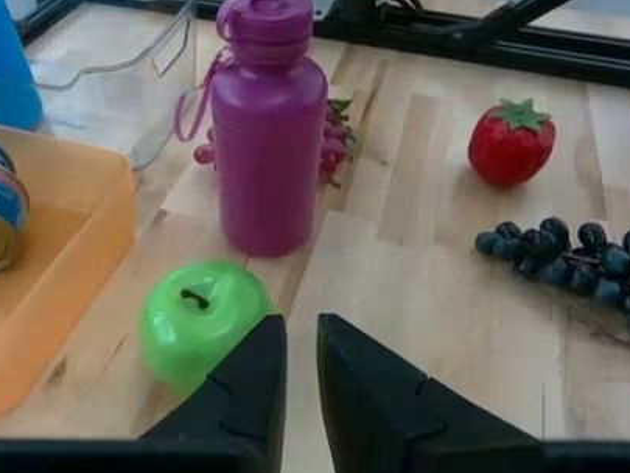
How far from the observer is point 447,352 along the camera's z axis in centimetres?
34.2

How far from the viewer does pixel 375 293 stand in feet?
1.212

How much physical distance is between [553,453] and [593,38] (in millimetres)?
710

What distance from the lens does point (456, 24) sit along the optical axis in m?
0.626

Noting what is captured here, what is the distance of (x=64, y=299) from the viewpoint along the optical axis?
303 millimetres

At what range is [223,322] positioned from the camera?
262 mm

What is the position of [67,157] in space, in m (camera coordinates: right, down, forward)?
(-0.186, -0.059, 0.361)

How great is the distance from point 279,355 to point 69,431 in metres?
0.259

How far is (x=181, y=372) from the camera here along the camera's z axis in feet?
0.854

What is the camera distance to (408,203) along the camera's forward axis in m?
0.437

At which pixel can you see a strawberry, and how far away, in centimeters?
(509, 137), 42.3 centimeters

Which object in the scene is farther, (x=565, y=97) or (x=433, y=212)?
(x=565, y=97)

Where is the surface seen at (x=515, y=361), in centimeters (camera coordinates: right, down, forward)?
(12.9, 8.2, 34.3)

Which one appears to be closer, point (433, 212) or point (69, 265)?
point (69, 265)

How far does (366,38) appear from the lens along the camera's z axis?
612mm

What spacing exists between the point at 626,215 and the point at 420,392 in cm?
45.7

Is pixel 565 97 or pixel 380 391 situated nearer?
pixel 380 391

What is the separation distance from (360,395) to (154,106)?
15.86 inches
